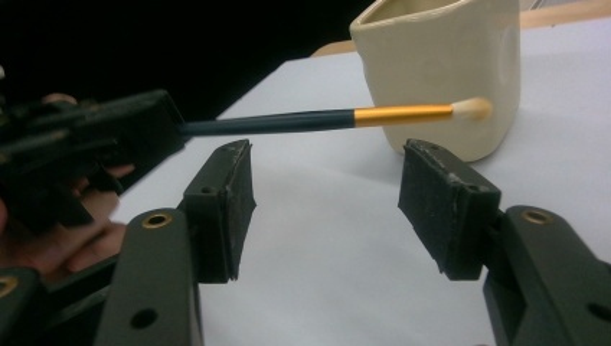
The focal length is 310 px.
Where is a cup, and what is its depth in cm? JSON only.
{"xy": [438, 46], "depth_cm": 16.7}
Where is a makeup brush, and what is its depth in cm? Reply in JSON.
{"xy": [389, 117], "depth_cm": 11.9}
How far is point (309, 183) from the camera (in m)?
0.279
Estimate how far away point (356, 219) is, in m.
0.225
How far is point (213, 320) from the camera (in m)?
0.212
